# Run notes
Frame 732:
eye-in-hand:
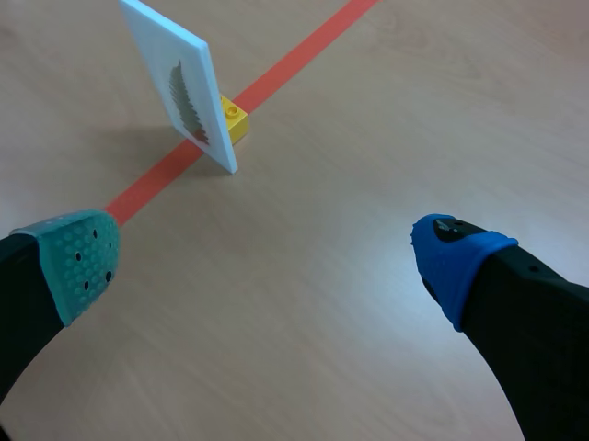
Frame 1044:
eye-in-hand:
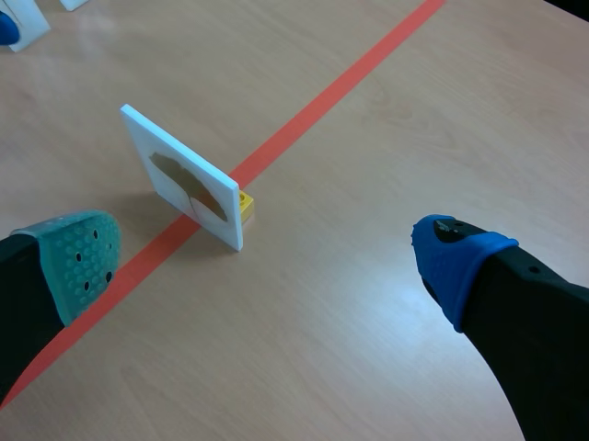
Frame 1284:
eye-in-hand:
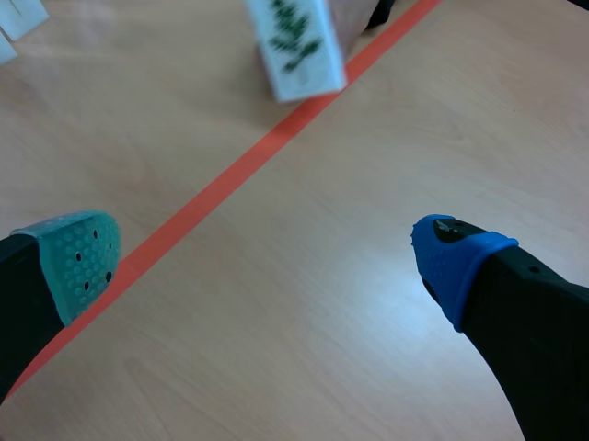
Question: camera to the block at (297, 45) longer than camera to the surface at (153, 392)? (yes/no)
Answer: yes

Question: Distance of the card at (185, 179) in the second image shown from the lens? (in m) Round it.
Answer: 0.24

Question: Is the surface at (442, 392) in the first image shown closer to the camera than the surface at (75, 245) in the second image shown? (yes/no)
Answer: no

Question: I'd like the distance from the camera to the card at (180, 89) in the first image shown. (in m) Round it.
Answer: 0.22

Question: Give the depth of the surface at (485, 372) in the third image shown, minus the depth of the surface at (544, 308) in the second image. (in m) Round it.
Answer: 0.19

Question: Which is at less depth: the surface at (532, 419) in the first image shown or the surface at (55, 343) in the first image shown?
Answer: surface at (532, 419) in the first image shown

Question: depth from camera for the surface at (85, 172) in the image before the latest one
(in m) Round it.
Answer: 0.32

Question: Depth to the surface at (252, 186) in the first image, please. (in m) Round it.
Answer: 0.27

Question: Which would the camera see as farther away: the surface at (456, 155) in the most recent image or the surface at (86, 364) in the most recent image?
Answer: surface at (456, 155) in the most recent image

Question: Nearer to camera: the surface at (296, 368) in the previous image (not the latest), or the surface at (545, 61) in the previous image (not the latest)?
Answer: surface at (296, 368) in the previous image (not the latest)

